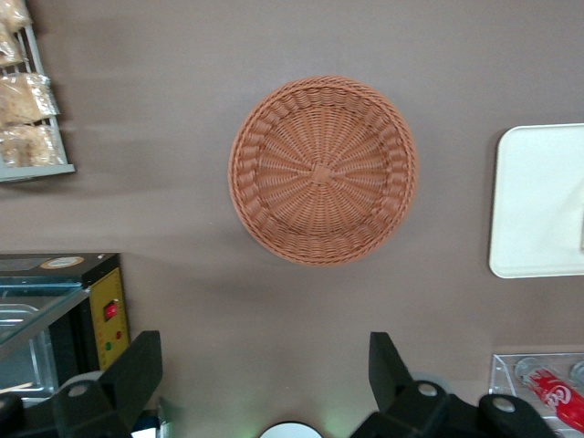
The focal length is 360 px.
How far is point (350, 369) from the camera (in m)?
0.684
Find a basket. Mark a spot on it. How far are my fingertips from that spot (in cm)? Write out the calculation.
Where the fingertips would meet: pixel (268, 337), depth ≈ 16.3 cm
Basket: pixel (323, 161), depth ≈ 58.5 cm
Ahead = object depth - fingertip depth = 58.5 - 16.3 = 42.2 cm
Right of the fingertips ≈ 6.0 cm
Down from the fingertips ≈ -15.4 cm
Total distance = sqrt(ahead^2 + right^2 + down^2) = sqrt(42.2^2 + 6.0^2 + (-15.4)^2) = 45.3 cm
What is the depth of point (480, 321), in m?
0.662
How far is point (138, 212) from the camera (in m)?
0.620
